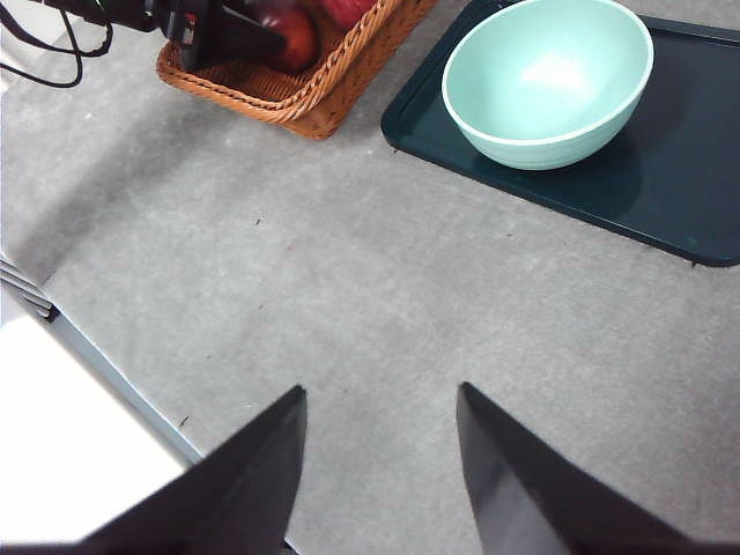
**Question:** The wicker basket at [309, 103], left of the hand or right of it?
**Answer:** Left

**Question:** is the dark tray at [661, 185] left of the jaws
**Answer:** No

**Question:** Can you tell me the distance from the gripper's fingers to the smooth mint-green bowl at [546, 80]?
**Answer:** 317 millimeters

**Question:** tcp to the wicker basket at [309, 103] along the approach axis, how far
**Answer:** 285 millimeters

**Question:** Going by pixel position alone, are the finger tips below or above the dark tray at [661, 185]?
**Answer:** Below

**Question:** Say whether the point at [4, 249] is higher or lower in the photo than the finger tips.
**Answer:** Higher

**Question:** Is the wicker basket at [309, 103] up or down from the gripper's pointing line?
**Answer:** Up

